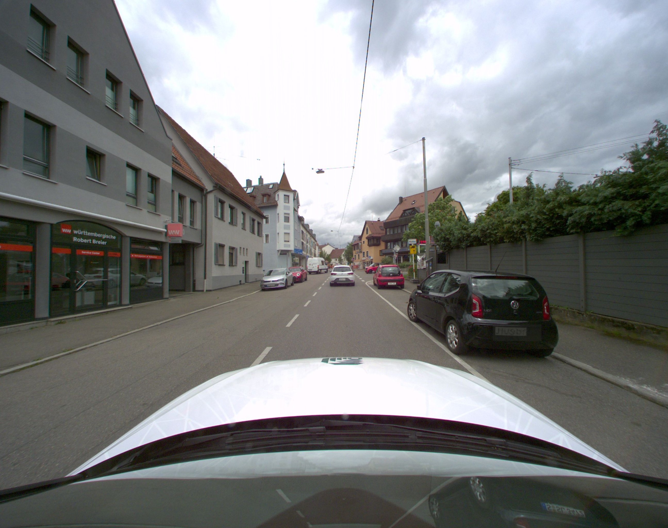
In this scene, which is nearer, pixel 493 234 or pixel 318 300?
pixel 493 234

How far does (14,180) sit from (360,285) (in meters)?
15.6

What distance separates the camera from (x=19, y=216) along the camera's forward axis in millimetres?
6471

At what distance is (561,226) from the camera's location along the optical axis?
6456mm

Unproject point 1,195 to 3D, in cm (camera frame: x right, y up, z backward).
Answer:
(-808, 158, -599)

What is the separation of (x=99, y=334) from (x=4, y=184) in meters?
4.36

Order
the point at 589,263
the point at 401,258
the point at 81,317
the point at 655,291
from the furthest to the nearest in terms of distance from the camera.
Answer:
the point at 401,258, the point at 81,317, the point at 589,263, the point at 655,291

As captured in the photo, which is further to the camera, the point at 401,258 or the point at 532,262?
the point at 401,258

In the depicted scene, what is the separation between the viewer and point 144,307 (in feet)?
33.2

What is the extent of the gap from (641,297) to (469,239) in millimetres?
6197

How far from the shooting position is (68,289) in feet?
31.3

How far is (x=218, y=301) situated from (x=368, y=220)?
170 feet

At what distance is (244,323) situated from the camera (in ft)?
22.1

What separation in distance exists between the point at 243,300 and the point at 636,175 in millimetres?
13176

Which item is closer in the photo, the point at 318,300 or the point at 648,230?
the point at 648,230

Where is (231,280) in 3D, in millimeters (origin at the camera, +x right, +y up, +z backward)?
(-8094, -1342, -18859)

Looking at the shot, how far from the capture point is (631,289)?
4.90m

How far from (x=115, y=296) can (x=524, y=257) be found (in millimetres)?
14766

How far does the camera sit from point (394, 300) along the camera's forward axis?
34.2 feet

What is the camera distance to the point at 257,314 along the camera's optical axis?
26.0 ft

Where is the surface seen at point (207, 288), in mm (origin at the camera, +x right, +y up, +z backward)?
(-8367, -1624, -15919)

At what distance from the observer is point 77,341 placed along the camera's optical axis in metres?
5.68

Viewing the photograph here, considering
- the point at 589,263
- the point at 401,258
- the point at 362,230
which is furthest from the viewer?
the point at 362,230
